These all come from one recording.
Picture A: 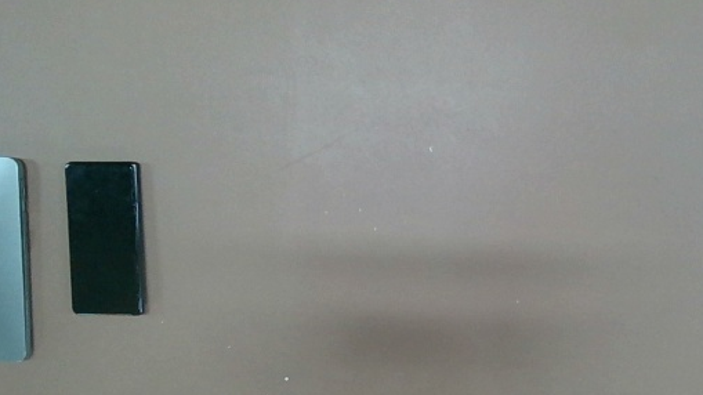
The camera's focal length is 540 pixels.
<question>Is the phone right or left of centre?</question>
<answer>Left.</answer>
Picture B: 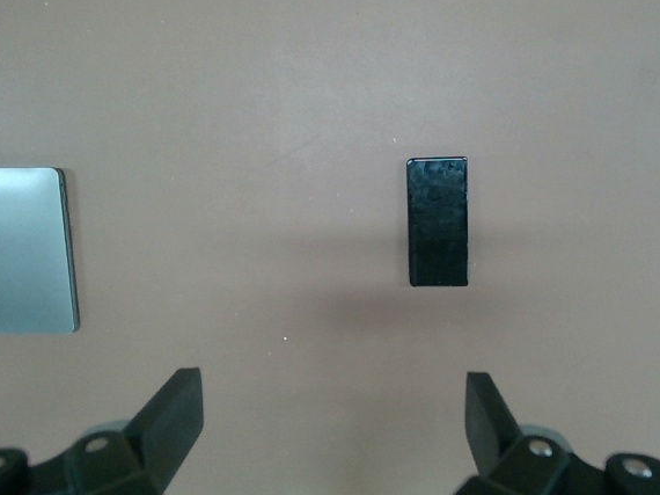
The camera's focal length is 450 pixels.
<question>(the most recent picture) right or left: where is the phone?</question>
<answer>Right.</answer>
